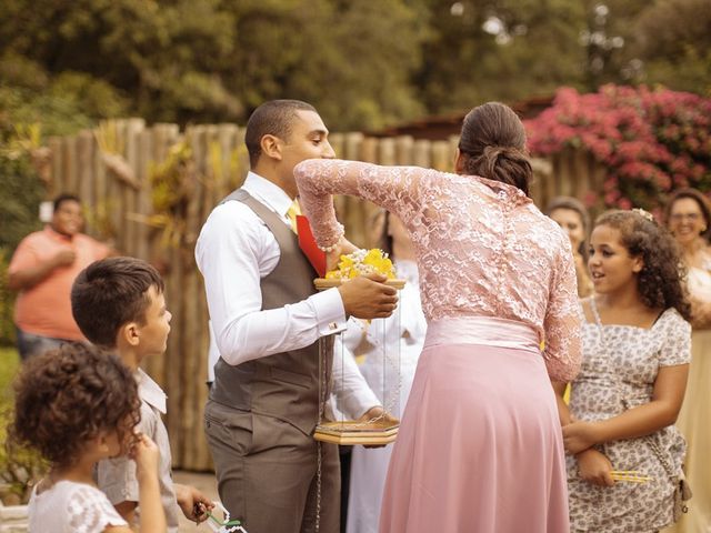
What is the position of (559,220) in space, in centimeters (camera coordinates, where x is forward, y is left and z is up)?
(646, -122, 28)

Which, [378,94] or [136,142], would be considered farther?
[378,94]

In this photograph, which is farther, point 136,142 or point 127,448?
point 136,142

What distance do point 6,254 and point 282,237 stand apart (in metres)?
12.7

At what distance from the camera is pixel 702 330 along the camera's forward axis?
20.5 feet

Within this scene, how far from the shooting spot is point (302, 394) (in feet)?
12.3

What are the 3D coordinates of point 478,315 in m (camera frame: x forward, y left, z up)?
(3.37, -0.38, -0.15)

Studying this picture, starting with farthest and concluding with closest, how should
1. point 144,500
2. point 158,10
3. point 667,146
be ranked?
point 158,10, point 667,146, point 144,500

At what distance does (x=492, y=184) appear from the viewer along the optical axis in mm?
3445

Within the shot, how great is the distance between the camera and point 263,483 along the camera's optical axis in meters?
3.65

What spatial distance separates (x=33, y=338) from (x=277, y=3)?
12.6 meters

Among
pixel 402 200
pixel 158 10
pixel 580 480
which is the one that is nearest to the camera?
pixel 402 200

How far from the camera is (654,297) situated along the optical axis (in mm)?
4625

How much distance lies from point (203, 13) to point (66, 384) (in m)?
16.3

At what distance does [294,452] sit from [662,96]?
6686mm

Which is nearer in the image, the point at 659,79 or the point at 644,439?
the point at 644,439

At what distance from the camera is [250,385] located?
145 inches

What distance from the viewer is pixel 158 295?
11.3 feet

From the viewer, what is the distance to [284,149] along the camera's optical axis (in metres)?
3.89

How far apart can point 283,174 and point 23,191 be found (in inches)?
513

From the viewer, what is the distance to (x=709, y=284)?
633cm

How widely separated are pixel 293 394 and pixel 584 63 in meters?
23.5

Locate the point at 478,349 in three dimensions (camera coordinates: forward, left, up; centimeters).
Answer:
(336, -38, -26)
